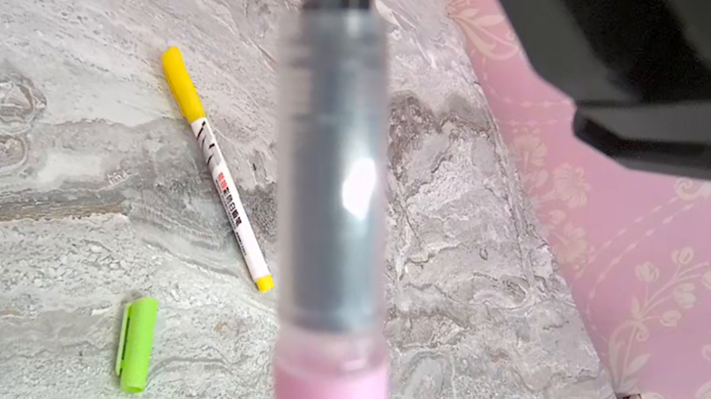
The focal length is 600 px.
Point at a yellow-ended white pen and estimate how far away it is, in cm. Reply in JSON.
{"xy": [180, 84], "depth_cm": 34.3}
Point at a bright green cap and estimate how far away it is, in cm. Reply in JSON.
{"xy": [145, 311], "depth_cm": 28.3}
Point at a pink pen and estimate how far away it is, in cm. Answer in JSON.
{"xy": [333, 153], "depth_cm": 5.1}
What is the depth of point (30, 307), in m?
0.257
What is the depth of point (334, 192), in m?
0.052
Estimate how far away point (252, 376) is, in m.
0.327
